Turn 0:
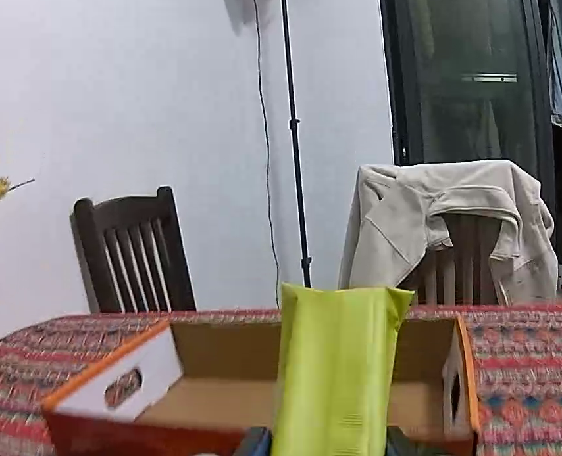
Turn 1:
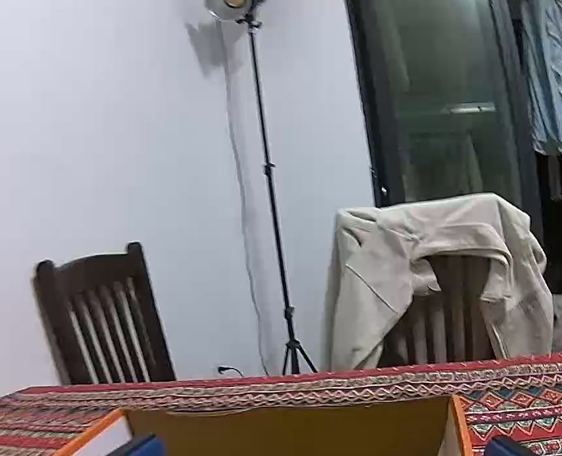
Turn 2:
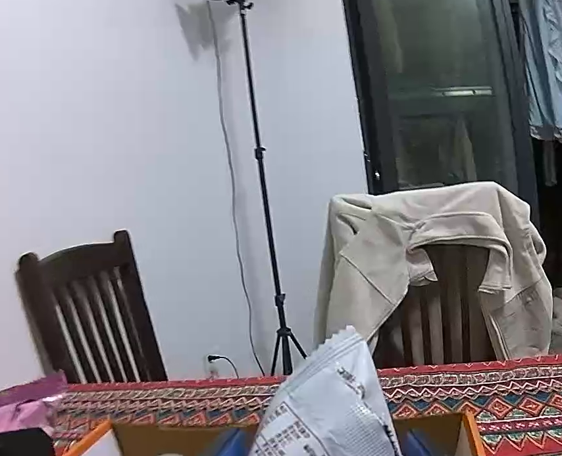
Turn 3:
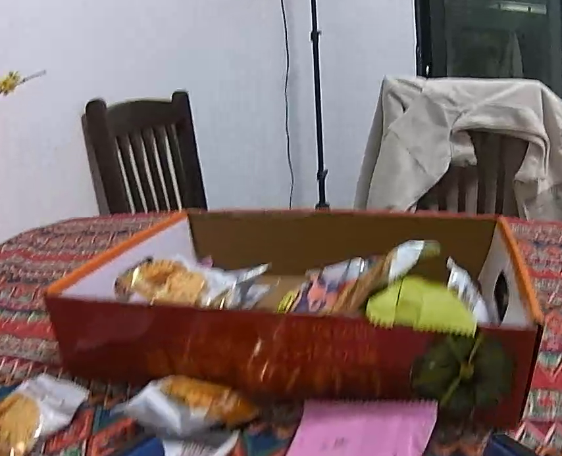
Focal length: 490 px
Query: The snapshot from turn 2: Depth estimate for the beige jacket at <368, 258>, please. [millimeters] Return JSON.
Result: {"estimate_mm": 1155}
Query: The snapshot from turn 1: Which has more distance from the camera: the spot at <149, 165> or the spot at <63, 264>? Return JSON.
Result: {"estimate": "spot at <149, 165>"}
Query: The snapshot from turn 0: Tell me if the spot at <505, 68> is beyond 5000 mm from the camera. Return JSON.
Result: {"estimate": false}
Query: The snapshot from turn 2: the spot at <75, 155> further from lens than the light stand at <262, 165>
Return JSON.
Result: {"estimate": false}
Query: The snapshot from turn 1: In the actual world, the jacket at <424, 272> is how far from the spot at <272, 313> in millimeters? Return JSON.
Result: {"estimate_mm": 888}
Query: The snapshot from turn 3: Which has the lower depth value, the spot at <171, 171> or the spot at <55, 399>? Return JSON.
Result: {"estimate": "spot at <55, 399>"}
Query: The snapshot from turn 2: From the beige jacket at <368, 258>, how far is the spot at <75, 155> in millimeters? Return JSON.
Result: {"estimate_mm": 757}
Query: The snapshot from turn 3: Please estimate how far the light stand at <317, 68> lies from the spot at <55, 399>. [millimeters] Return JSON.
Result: {"estimate_mm": 1777}
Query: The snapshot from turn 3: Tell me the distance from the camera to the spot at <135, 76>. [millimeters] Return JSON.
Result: {"estimate_mm": 1142}
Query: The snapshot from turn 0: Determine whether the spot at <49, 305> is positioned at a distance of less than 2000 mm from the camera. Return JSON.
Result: {"estimate": true}
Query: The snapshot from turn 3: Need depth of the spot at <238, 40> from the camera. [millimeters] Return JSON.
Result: {"estimate_mm": 1623}
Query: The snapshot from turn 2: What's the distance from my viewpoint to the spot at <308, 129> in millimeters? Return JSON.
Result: {"estimate_mm": 1895}
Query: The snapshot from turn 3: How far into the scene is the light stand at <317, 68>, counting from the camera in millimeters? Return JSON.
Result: {"estimate_mm": 1871}
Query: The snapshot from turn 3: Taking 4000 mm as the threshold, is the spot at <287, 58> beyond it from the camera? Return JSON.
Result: {"estimate": false}
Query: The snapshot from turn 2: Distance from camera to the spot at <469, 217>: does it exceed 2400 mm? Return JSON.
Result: {"estimate": false}
